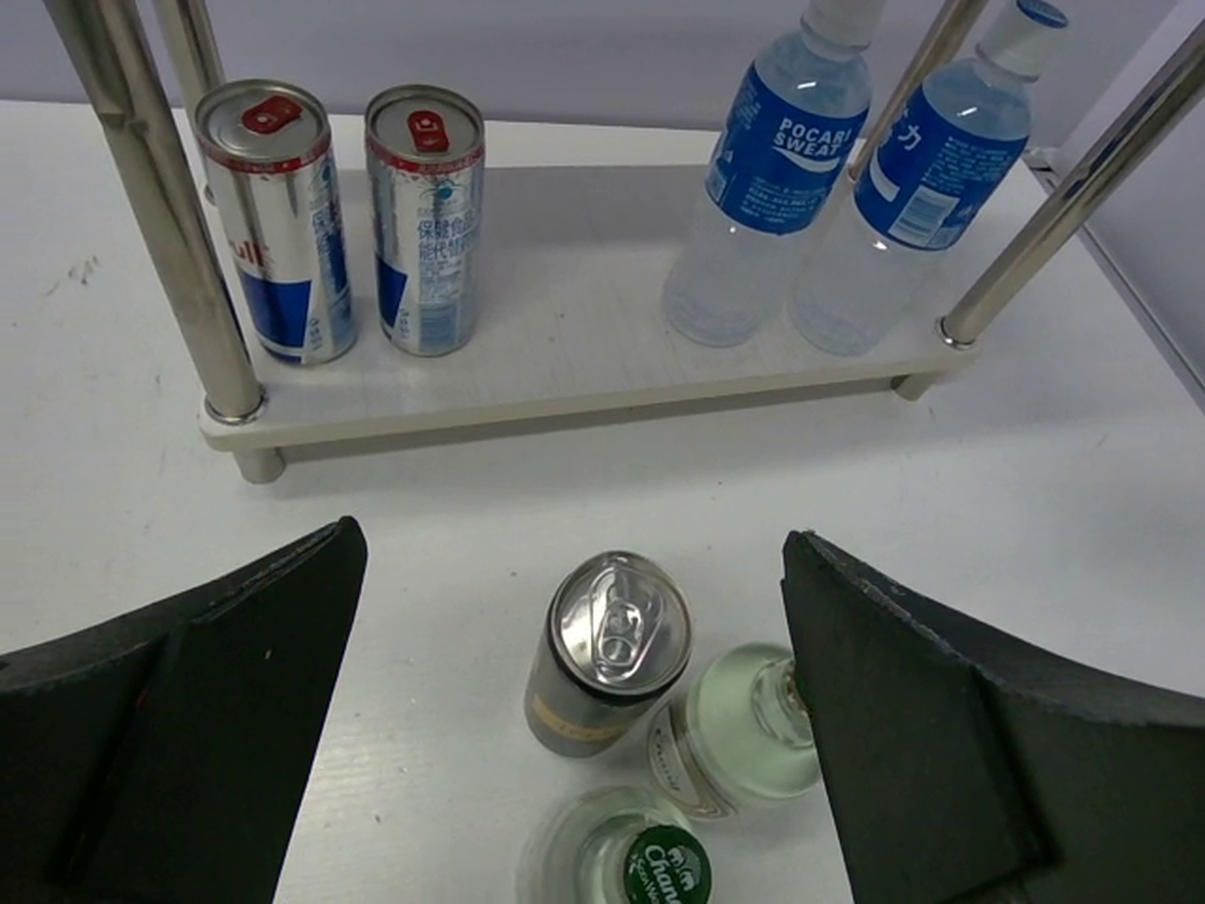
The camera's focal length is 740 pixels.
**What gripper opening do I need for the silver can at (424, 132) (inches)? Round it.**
2 in

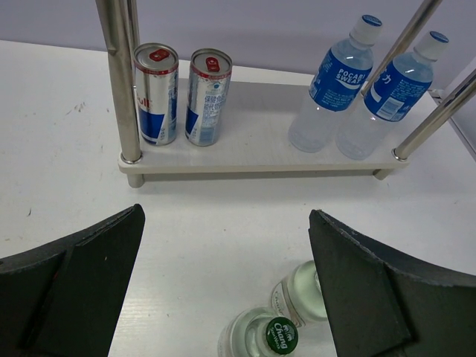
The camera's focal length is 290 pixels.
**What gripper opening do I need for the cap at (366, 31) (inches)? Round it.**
1 in

